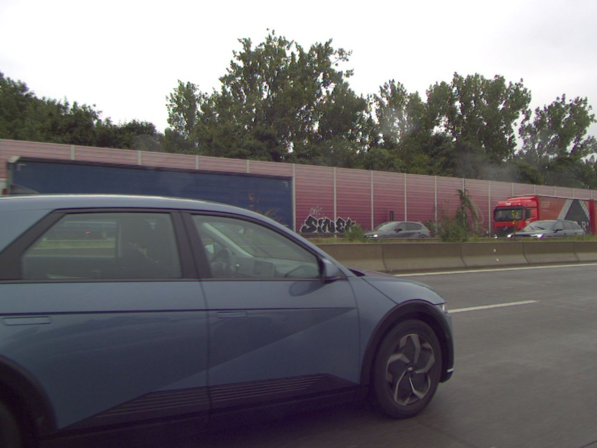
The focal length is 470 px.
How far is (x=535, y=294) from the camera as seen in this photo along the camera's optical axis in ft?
32.3

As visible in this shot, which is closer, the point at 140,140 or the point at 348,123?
the point at 140,140

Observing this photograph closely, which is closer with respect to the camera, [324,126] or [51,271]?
[51,271]

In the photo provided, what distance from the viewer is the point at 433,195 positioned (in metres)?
45.8

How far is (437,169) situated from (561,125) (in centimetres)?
3455

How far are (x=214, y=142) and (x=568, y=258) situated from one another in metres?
26.9

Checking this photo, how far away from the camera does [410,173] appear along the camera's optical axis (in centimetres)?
4404

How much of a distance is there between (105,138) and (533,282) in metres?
31.8

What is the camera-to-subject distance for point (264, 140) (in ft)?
143

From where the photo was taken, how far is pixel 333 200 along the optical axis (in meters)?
39.1

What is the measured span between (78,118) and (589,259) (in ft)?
99.9

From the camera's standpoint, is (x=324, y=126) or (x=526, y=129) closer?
(x=324, y=126)

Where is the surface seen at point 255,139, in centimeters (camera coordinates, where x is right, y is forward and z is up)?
(-397, 4209, 726)

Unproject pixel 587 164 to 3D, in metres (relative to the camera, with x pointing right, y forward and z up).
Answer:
(44.56, 76.73, 8.95)

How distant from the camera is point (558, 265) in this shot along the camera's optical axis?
15.7 metres

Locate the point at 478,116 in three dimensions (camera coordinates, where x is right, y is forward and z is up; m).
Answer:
(26.19, 71.22, 15.24)

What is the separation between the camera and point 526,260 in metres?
17.9

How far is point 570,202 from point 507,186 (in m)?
10.8

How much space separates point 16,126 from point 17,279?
52.9 metres

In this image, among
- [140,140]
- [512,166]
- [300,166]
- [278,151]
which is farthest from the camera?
[512,166]

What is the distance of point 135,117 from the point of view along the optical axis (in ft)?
117

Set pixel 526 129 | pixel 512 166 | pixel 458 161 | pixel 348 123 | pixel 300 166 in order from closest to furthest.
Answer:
pixel 300 166 → pixel 458 161 → pixel 512 166 → pixel 348 123 → pixel 526 129

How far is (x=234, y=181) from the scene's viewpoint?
2401cm
